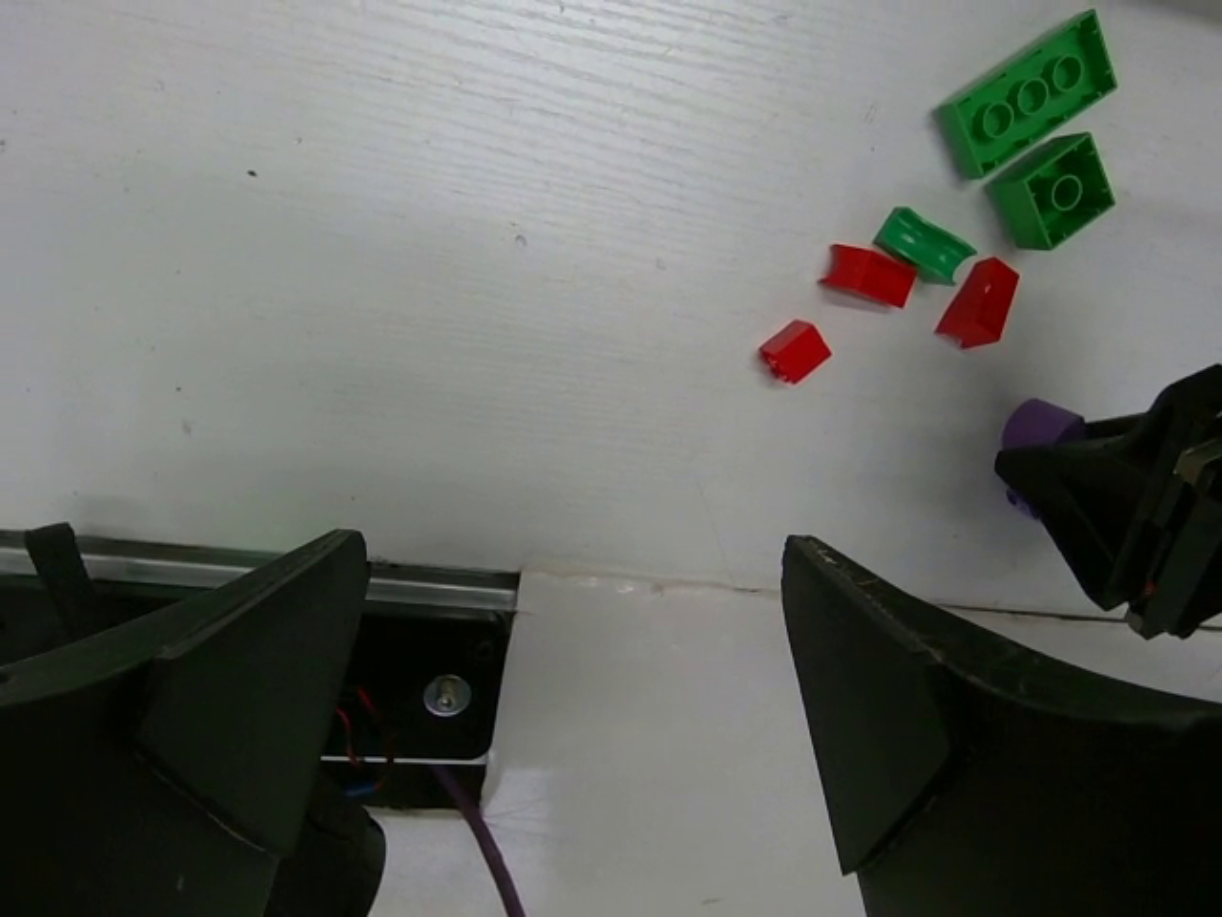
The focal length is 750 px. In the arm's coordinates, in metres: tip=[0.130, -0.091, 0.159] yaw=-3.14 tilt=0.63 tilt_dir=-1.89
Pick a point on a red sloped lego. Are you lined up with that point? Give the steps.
Red sloped lego: pixel (978, 314)
Spot straight below the gripper: (499, 399)
Offset right in the picture: about 0.192 m
Offset up in the picture: about 0.031 m
Picture right, in the arm's axes = (cos(yaw), sin(yaw)) = (cos(-3.14), sin(-3.14)) = (-1.000, -0.002)
Picture up, in the arm's axes = (-sin(yaw), cos(yaw)) = (0.002, -1.000)
Move = offset right * picture right + offset up * picture up = 0.192 * (-1.000, -0.002) + 0.031 * (0.002, -1.000) = (-0.192, -0.031) m
Target = tip + move = (0.130, -0.091) + (-0.192, -0.031) = (-0.062, -0.122) m
Distance to move = sqrt((-0.192)^2 + (-0.031)^2) = 0.194 m
Lined up (within 0.02 m)? 0.194 >= 0.02, so no
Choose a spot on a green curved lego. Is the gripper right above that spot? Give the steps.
Green curved lego: pixel (905, 237)
Spot straight below the gripper: (499, 399)
Offset right in the picture: about 0.161 m
Offset up in the picture: about 0.060 m
Picture right, in the arm's axes = (cos(yaw), sin(yaw)) = (cos(-3.14), sin(-3.14)) = (-1.000, -0.002)
Picture up, in the arm's axes = (-sin(yaw), cos(yaw)) = (0.002, -1.000)
Move = offset right * picture right + offset up * picture up = 0.161 * (-1.000, -0.002) + 0.060 * (0.002, -1.000) = (-0.161, -0.060) m
Target = tip + move = (0.130, -0.091) + (-0.161, -0.060) = (-0.031, -0.151) m
Distance to move = sqrt((-0.161)^2 + (-0.060)^2) = 0.172 m
Lined up (within 0.02 m)? 0.172 >= 0.02, so no
